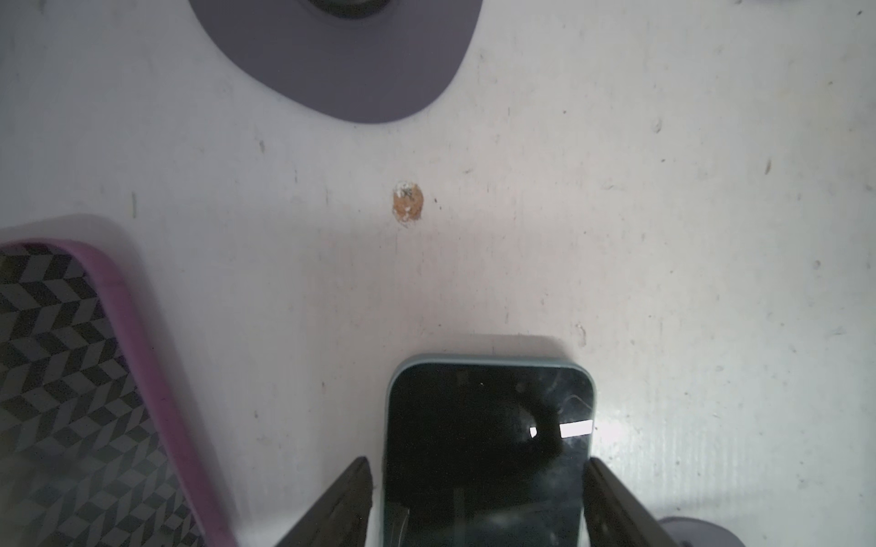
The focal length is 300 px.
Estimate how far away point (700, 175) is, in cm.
12.1
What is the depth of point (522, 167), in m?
0.11
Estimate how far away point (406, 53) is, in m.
0.10
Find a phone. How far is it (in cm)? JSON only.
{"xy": [488, 407], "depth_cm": 10.4}
